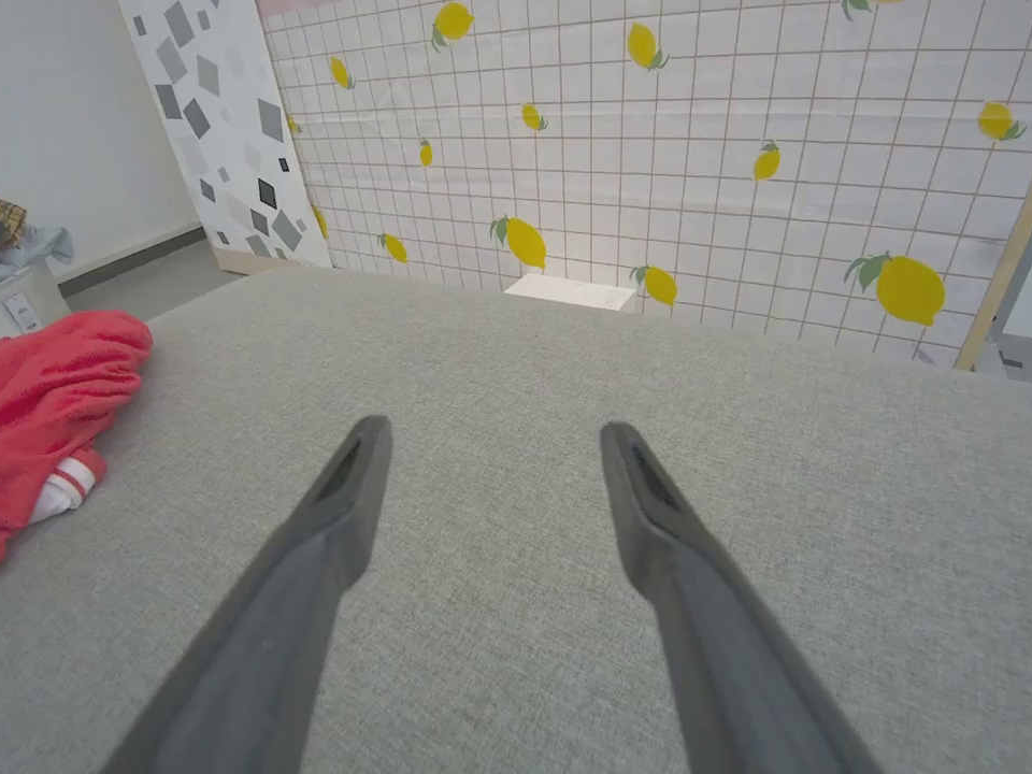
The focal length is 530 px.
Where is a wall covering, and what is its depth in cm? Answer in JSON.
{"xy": [749, 157], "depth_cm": 72.2}
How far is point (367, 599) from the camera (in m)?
0.211
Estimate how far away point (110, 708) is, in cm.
19.1
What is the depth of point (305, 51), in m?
1.044
